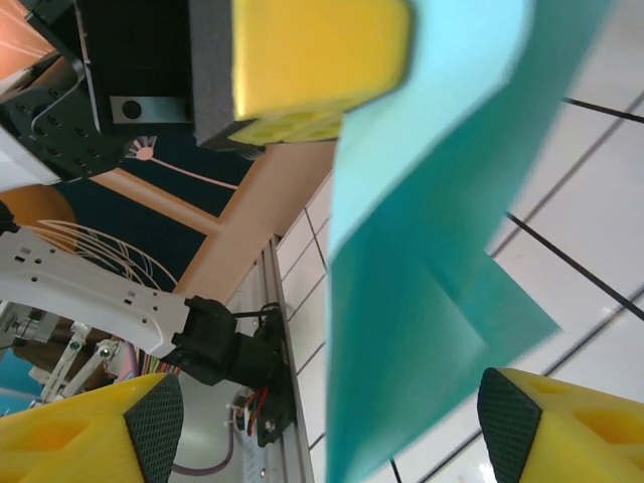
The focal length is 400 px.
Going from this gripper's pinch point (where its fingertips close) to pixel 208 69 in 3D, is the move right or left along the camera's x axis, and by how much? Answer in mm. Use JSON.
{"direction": "left", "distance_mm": 29}

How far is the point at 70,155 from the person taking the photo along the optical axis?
0.227 meters

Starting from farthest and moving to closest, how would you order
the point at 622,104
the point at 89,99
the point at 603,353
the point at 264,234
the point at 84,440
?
the point at 264,234
the point at 622,104
the point at 603,353
the point at 89,99
the point at 84,440

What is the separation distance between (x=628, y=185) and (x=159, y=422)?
0.299 m

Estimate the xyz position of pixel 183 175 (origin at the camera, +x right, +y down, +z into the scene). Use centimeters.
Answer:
(-24.5, -12.4, 70.3)

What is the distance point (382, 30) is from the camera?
7.1cm

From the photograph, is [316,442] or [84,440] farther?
[316,442]

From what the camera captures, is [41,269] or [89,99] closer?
[89,99]

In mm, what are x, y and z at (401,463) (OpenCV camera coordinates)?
(62, 167, 303)

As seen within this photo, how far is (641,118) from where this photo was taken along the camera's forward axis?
0.877 ft

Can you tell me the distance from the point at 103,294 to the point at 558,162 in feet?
1.438

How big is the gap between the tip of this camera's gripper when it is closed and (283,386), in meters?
0.417

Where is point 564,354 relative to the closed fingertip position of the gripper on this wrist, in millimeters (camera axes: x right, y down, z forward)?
(147, 32, 149)

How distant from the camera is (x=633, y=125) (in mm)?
269

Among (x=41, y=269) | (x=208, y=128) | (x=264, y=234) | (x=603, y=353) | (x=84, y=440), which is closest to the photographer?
(x=84, y=440)

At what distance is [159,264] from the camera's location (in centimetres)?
78.2

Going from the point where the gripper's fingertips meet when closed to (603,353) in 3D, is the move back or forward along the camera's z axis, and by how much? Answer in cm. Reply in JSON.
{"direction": "forward", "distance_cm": 13.2}

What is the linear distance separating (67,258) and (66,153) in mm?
217

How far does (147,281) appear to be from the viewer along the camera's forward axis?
79.6 cm

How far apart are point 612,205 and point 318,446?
32.8cm

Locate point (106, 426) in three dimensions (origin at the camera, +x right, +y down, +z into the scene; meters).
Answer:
(-0.036, 0.030, 0.066)

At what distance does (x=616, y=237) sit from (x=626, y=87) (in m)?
0.124

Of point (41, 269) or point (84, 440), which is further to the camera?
point (41, 269)

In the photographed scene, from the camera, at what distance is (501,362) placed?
0.100 m

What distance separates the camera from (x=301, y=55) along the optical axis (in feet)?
0.248

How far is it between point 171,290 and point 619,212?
76.3 centimetres

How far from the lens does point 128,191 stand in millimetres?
701
